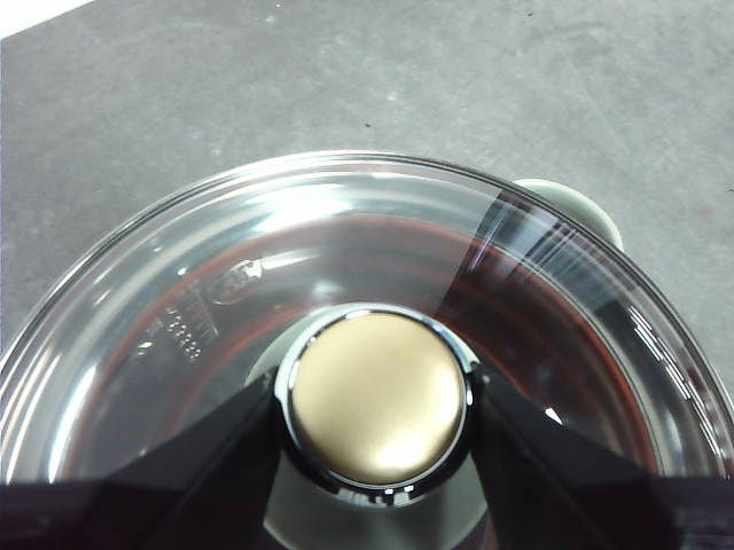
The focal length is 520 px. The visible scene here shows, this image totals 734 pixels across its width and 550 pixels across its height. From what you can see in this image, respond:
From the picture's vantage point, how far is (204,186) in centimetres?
18.4

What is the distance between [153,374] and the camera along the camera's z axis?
0.568ft

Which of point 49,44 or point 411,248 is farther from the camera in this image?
point 49,44

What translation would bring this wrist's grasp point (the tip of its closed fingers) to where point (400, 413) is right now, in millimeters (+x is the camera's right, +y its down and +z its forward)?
(5, 1, -26)

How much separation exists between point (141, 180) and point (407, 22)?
0.293 m

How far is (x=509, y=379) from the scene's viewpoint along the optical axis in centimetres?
18.6

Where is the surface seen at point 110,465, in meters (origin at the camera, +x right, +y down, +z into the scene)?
(-0.082, 0.059, 0.162)

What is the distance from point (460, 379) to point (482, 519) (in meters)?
0.042

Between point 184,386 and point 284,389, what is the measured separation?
0.263 ft

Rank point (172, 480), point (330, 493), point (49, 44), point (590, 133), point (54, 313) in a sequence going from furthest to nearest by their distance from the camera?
point (49, 44), point (590, 133), point (54, 313), point (330, 493), point (172, 480)

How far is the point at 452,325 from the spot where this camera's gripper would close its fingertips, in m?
0.069

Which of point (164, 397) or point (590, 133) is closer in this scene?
point (164, 397)

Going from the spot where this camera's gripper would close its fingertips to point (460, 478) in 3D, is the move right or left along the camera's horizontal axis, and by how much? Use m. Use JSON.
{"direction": "right", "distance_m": 0.020}

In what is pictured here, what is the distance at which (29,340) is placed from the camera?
156mm

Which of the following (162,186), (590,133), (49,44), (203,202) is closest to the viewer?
(203,202)

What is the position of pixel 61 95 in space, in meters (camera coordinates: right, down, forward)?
(-0.263, -0.151, 0.439)

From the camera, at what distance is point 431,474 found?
103 millimetres

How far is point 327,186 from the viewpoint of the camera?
0.624 feet

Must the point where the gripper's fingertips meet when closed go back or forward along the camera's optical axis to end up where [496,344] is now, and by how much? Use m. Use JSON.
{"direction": "forward", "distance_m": 0.057}

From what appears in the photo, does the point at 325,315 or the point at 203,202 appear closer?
the point at 325,315

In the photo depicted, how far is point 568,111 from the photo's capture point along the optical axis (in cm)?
45.4

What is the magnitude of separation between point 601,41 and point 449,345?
0.498 metres

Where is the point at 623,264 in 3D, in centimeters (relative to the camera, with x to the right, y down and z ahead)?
(8.4, -0.4, 17.7)

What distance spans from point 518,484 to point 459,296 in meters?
0.106

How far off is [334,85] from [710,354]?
0.356 m

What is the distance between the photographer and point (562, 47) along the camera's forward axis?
49.8 centimetres

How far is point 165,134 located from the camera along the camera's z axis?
1.374 feet
